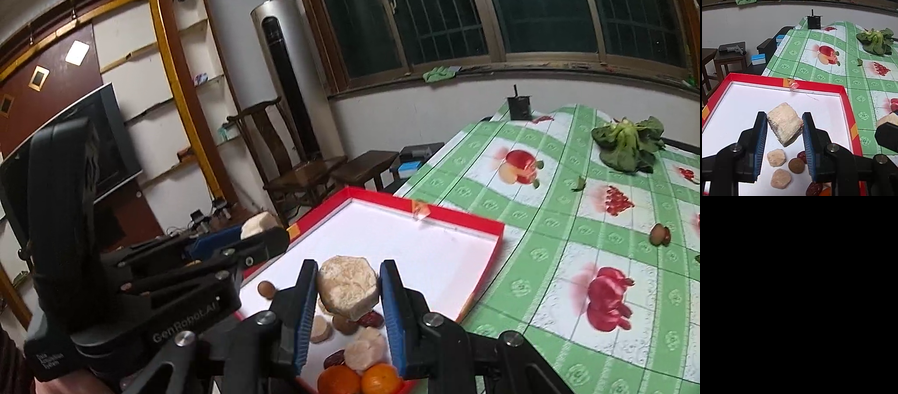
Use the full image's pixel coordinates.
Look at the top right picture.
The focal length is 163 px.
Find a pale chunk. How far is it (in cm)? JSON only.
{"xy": [784, 127], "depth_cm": 10.3}
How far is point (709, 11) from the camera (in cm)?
150.0
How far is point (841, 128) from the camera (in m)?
0.274
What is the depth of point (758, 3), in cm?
140.6
